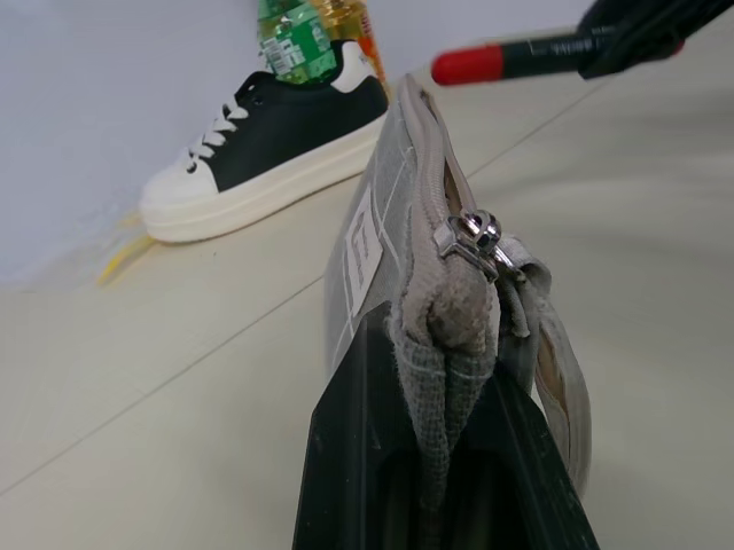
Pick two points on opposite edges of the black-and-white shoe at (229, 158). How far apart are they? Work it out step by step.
Real size ≈ 24.7 cm
Endpoints: (141, 201), (381, 87)
Apparent size = √((381 − 141)² + (201 − 87)²) = 266 px
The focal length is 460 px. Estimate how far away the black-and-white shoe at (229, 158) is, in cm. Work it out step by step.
Distance from the camera = focal length × real size ÷ apparent size = 460 × 24.7 ÷ 266 = 42.7 cm
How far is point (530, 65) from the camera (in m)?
0.19
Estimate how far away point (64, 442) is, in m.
0.25
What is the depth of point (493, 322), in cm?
6.4
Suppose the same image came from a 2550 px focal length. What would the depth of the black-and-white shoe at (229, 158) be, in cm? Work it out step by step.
Distance from the camera = focal length × real size ÷ apparent size = 2550 × 24.7 ÷ 266 = 236.8 cm
